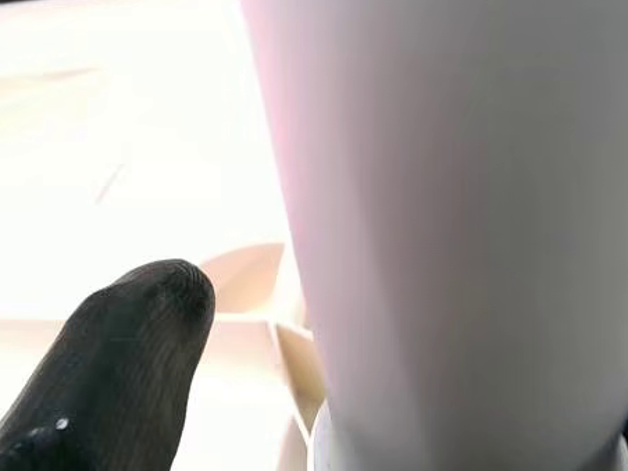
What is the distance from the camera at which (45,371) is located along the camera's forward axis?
0.221 ft

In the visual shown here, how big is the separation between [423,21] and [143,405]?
0.053 meters

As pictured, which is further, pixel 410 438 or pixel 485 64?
pixel 410 438

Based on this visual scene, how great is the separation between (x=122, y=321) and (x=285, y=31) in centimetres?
4.3

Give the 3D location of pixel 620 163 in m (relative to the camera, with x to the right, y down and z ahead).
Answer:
(0.028, -0.007, 0.051)

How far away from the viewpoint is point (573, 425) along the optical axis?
0.209 feet

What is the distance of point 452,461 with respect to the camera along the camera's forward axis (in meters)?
0.068

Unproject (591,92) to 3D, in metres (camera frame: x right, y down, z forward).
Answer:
(0.023, -0.012, 0.047)

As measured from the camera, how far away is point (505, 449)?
65mm

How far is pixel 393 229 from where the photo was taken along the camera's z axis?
0.057 meters

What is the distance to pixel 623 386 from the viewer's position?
64 mm

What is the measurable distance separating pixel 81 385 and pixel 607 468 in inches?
2.52

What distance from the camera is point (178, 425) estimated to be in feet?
0.265

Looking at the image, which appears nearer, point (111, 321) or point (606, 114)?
point (606, 114)

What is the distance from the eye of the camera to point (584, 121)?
0.158 feet

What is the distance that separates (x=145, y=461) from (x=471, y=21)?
6.0 centimetres
